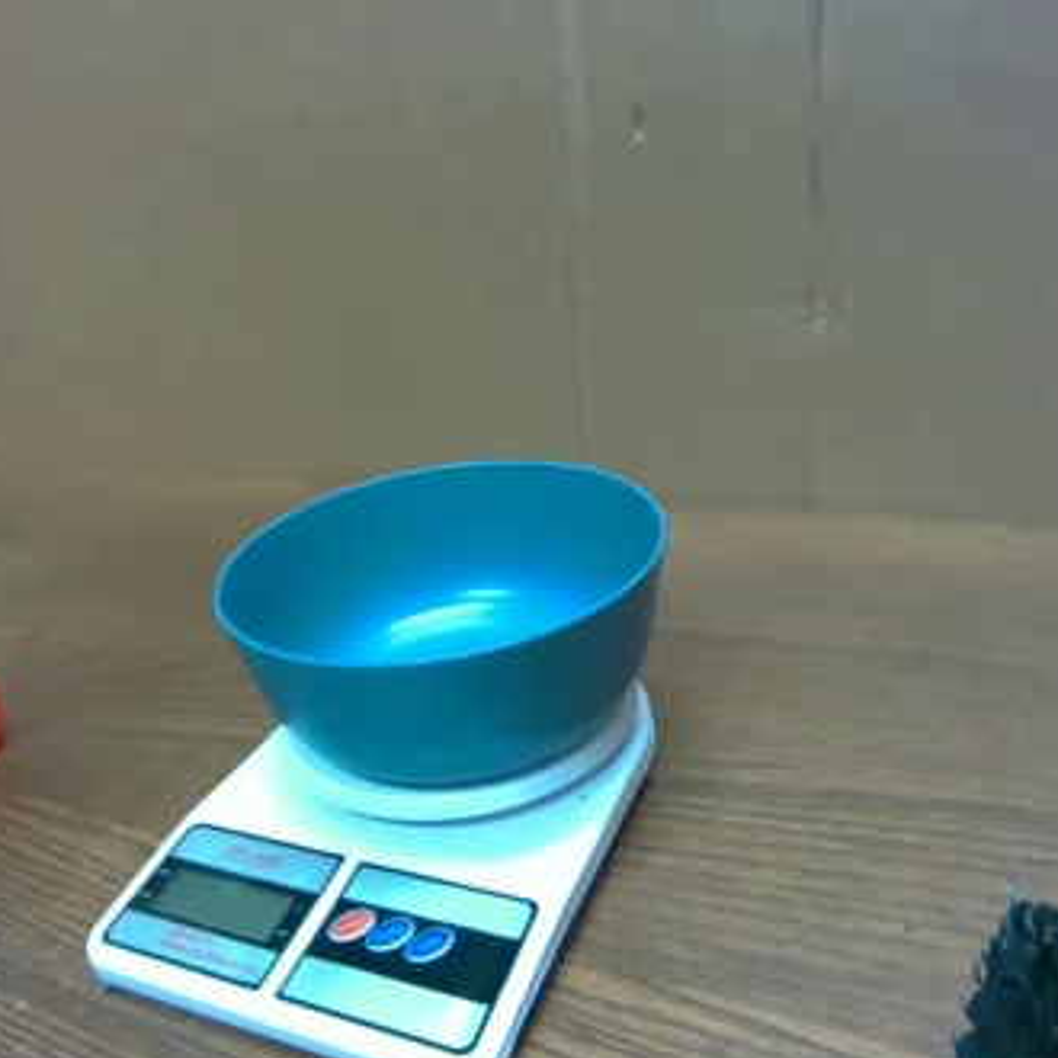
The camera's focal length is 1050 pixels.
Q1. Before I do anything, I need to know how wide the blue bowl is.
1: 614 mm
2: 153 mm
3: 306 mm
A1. 2

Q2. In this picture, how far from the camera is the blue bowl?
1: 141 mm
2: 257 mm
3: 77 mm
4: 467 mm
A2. 4

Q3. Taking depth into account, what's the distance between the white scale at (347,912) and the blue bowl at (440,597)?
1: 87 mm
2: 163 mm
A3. 2

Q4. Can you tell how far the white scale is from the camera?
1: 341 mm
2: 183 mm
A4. 1

